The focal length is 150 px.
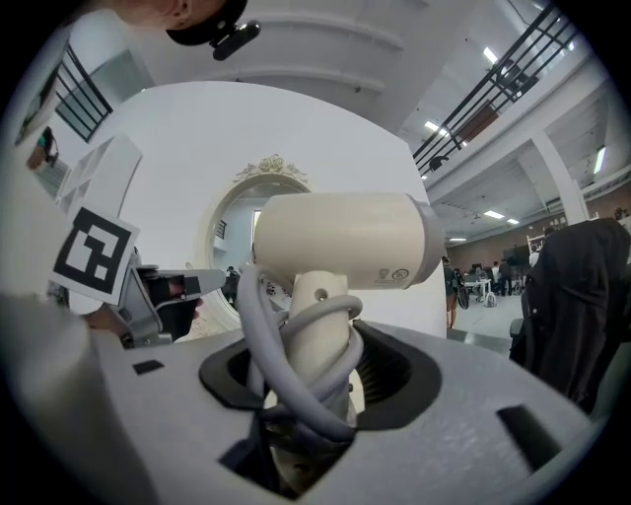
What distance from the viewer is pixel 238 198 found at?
1.854ft

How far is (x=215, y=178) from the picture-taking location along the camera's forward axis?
52.2 centimetres

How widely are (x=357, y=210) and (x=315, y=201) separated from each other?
0.029m

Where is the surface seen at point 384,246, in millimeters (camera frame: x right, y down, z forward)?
(43, -2, 90)

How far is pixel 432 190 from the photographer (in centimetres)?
233.2

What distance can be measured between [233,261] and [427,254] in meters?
0.596

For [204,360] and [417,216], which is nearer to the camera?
[204,360]

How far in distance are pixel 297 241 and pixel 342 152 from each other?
77.0cm

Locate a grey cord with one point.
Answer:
(257, 340)

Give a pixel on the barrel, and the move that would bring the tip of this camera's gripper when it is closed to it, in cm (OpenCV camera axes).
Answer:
[340,241], offset (2.1, -5.8, -1.5)

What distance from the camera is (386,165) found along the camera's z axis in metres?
0.744

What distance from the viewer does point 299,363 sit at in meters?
0.071

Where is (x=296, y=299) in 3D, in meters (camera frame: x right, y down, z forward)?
(-0.014, 0.032, 0.092)

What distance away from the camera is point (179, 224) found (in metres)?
0.465

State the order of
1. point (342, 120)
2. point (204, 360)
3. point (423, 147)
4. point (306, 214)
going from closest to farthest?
1. point (204, 360)
2. point (306, 214)
3. point (342, 120)
4. point (423, 147)

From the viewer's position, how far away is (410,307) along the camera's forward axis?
0.584 metres

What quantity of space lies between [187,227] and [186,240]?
52mm

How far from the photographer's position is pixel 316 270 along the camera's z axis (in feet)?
0.317

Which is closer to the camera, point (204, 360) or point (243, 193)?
point (204, 360)
